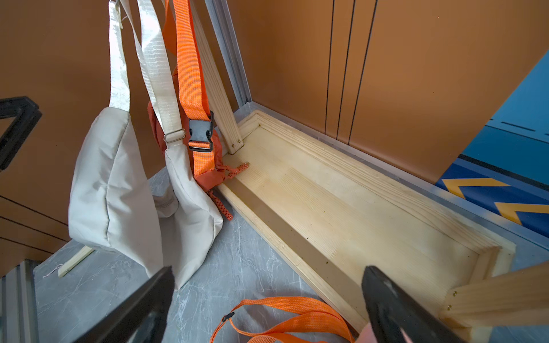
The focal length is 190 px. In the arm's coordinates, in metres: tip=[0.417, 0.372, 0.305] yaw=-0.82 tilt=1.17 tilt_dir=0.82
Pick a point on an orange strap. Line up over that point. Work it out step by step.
Orange strap: at (319, 318)
Going straight down, the gripper lands at: (298, 322)
Error right in the picture ≈ 0.033 m
Error up in the picture ≈ 0.005 m
Picture right, in the arm's axes = (cos(yaw), sin(yaw)) = (cos(-0.82), sin(-0.82)) = (0.682, -0.731)
Picture up, in the arm's axes = (-sin(yaw), cos(yaw)) = (0.731, 0.682)
Move = error right * picture right + error up * picture up = 0.033 * (0.682, -0.731) + 0.005 * (0.731, 0.682) = (0.026, -0.021) m
Target = tip + move = (0.417, 0.372) + (0.026, -0.021) = (0.443, 0.351) m
Distance to move = sqrt(0.026^2 + (-0.021)^2) = 0.033 m
Lined up already (within 0.02 m)? 0.033 >= 0.02, so no
